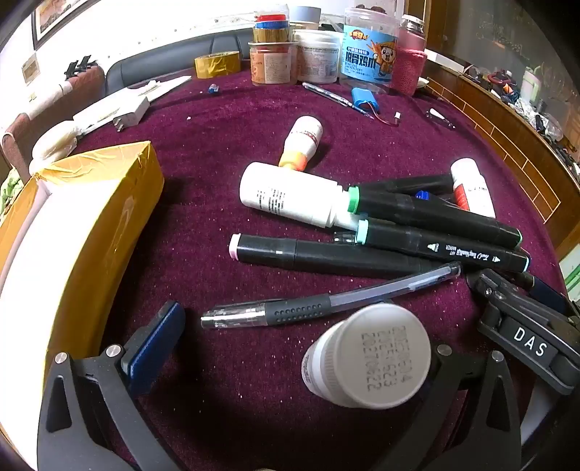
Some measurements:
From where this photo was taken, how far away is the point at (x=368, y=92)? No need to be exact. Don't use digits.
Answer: twenty-seven centimetres
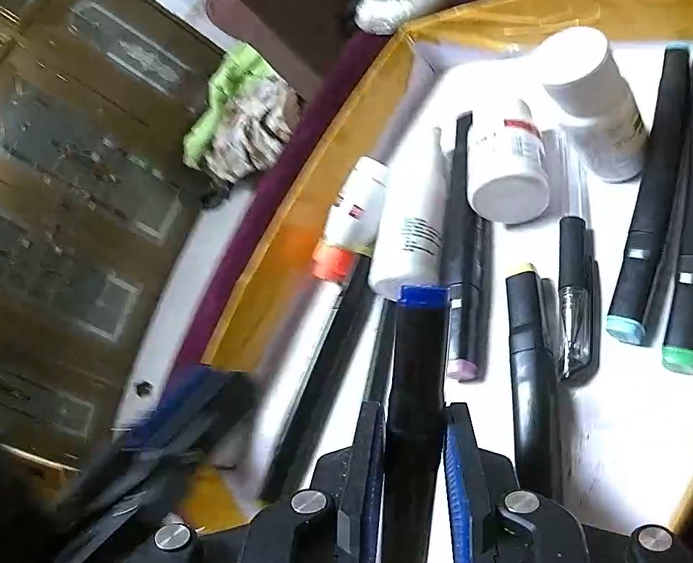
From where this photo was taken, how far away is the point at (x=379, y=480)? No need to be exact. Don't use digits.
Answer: nine centimetres
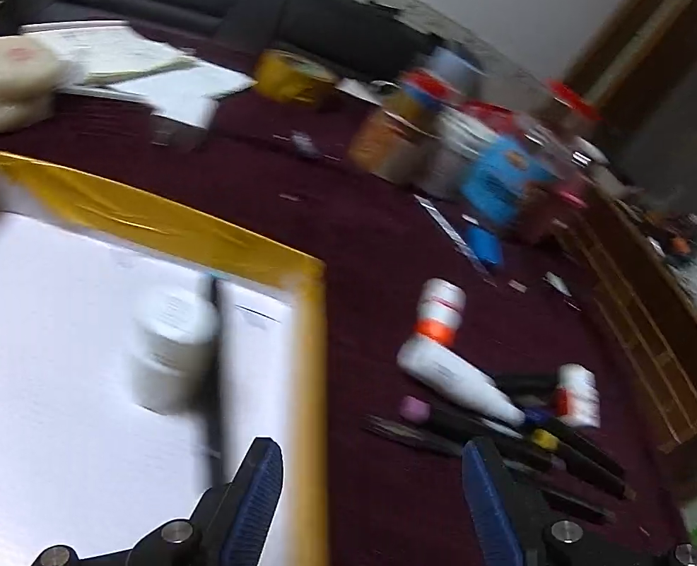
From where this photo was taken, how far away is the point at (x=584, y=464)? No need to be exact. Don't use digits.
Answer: thirty-one centimetres
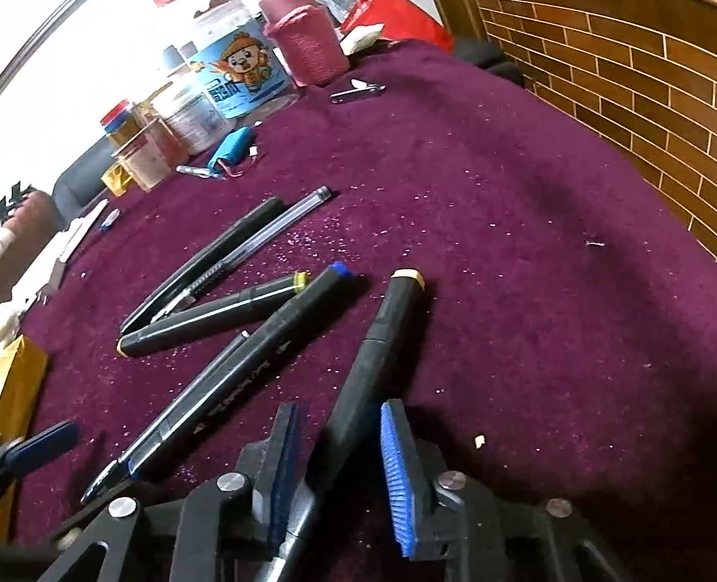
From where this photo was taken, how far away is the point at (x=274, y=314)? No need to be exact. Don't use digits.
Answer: sixteen centimetres
